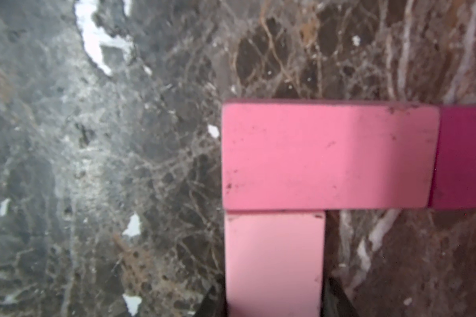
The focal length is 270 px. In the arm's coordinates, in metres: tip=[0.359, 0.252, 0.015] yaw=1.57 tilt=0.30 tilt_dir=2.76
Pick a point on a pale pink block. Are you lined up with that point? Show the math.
Pale pink block: pixel (275, 248)
Where the gripper would land: (274, 291)
Gap right in the image ~ -0.002 m
Gap up in the image ~ 0.023 m
Image right, in the arm's axes = (cos(yaw), sin(yaw)) = (cos(1.57), sin(1.57)) = (0.001, 1.000)
Image up, in the arm's axes = (-sin(yaw), cos(yaw)) = (-1.000, 0.001)
Move = gap right * image right + gap up * image up = -0.002 * (0.001, 1.000) + 0.023 * (-1.000, 0.001) = (-0.023, -0.002) m
Goal = tip + move = (0.359, 0.252) + (-0.023, -0.002) = (0.336, 0.250) m
Length of the move = sqrt((-0.023)**2 + (-0.002)**2) = 0.023 m
Lined up (within 0.02 m)? 0.023 >= 0.02, so no
